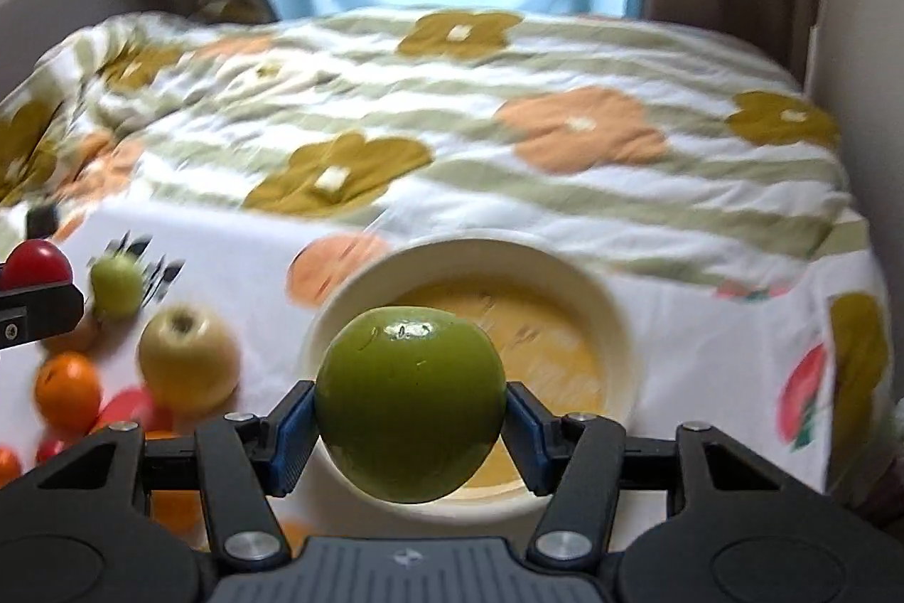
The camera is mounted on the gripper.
Which side edge of the image is the tomato at (1,466) not nearer to than the round green fruit at (408,382), right or left?
(A) right
(B) left
A
If this were one lens of a stereo pair, which would show the smaller disparity between left and right images: the tomato at (1,466) or the round green fruit at (408,382)?
(A) the round green fruit
(B) the tomato
B
The tomato at (1,466) would fall on which page of a book spread, right or left, if the image is printed as-is?
(A) left
(B) right
A
